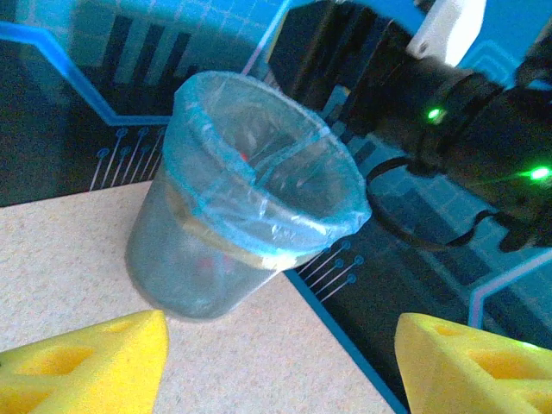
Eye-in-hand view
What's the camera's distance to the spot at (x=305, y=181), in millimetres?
approximately 504 millimetres
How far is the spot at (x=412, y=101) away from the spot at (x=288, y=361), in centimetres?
approximately 49 centimetres
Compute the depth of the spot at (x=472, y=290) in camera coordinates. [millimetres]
approximately 531 millimetres
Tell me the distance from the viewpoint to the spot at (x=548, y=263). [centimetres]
approximately 47 centimetres
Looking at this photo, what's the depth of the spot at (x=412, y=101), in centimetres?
approximately 19 centimetres
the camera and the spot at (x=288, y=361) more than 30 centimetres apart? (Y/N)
Y
